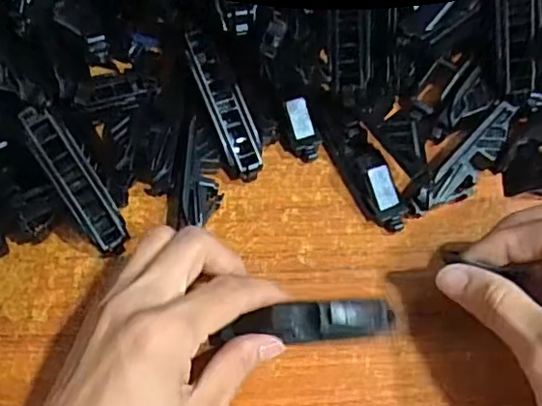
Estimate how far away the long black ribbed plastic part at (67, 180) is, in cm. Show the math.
Opposite edges: (27, 106), (121, 252)
Actual span ≈ 8.2 cm
Span in the image = √((121 − 27)² + (252 − 106)²) = 174 px
Focal length ≈ 600 px
Depth = focal length × actual span ÷ span in the image = 600 × 8.2 ÷ 174 = 28.3 cm
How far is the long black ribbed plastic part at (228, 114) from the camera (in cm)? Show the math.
Opposite edges: (197, 29), (252, 180)
Actual span ≈ 8.0 cm
Span in the image = √((252 − 197)² + (180 − 29)²) = 161 px
Depth = focal length × actual span ÷ span in the image = 600 × 8.0 ÷ 161 = 29.8 cm
